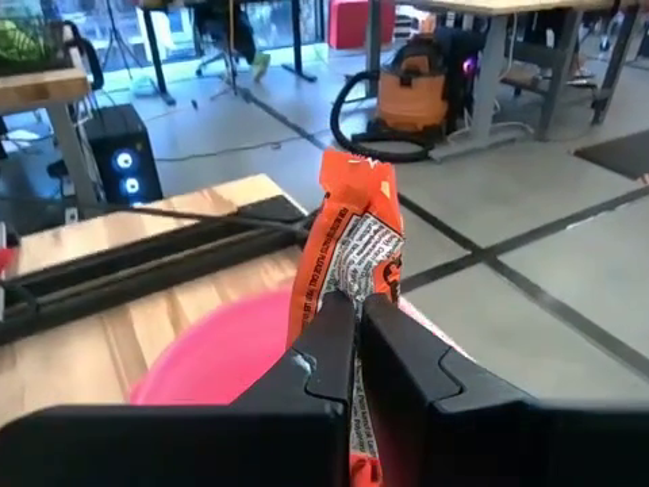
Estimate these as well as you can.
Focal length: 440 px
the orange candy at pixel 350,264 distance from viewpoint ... 0.4 ft
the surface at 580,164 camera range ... 8.5 ft
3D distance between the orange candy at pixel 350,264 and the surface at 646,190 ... 9.2 ft
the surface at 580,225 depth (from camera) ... 6.7 ft
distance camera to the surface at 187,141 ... 9.8 ft
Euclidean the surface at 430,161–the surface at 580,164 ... 2.9 ft
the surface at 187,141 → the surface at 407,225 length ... 5.6 ft
